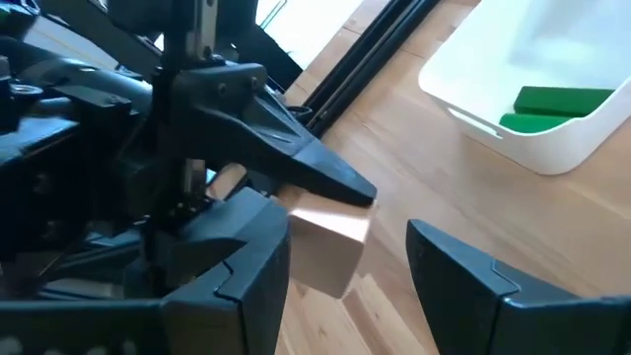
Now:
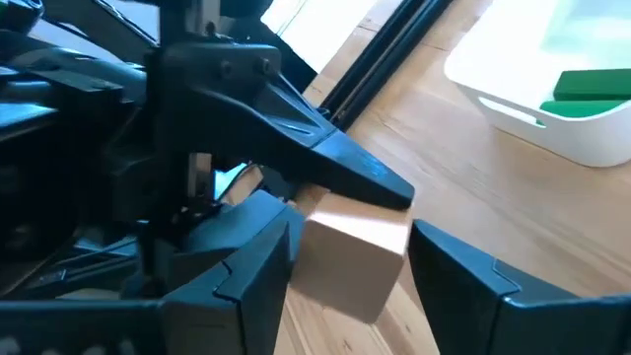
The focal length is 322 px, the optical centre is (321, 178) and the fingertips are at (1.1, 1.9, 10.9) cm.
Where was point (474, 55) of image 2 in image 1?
[446, 68]
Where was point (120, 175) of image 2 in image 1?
[131, 178]
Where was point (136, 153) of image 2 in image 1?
[142, 157]
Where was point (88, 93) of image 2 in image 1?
[103, 108]
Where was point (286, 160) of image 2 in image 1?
[270, 166]
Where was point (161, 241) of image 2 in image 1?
[161, 232]
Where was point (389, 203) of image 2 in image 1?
[354, 201]
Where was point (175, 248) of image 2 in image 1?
[174, 238]
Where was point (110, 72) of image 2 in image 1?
[117, 86]
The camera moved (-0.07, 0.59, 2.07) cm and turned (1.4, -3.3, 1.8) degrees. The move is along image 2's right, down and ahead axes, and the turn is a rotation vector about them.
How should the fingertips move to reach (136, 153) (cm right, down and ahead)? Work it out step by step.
In image 1: (142, 157)
Lens distortion: small
Without the rotation = (142, 157) rotated by (-1.4, 3.3, -1.8) degrees = (165, 171)
Shift in x = 165 − 136 = 29 px
Pixels from centre = 165 − 321 = -156 px
Depth = (focal length × move right − pixels from centre × move ahead) / shift = (322 × (-0.07) − (-156) × 2.07) / 29 = (-22.54 − (-322.92)) / 29 = 300.38 / 29 = 10.4 cm
Right of the camera = (x − centre x) × depth / focal length = (136 − 321) × 10.4 / 322 = -6.0 cm
Down from the camera = (y − centre y) × depth / focal length = (153 − 178) × 10.4 / 322 = -0.8 cm
Offset = (right, down, depth) − fingertips = (-6.0, -0.8, 10.4) − (1.1, 1.9, 10.9) = (-7.1, -2.7, -0.5) cm
Between the fingers? no
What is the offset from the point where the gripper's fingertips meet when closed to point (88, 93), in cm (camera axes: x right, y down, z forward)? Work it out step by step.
In image 1: (103, 108)
Lens distortion: small
Without the rotation = (103, 108) rotated by (-1.4, 3.3, -1.8) degrees = (128, 125)
Shift in x = 128 − 88 = 40 px
Pixels from centre = 128 − 321 = -193 px
Depth = (focal length × move right − pixels from centre × move ahead) / shift = (322 × (-0.07) − (-193) × 2.07) / 40 = (-22.54 − (-399.51)) / 40 = 376.97 / 40 = 9.4 cm
Right of the camera ≈ -7.0 cm
Down from the camera ≈ -2.5 cm
Offset = (right, down, depth) − fingertips = (-7.0, -2.5, 9.4) − (1.1, 1.9, 10.9) = (-8.1, -4.4, -1.5) cm
Between the fingers? no
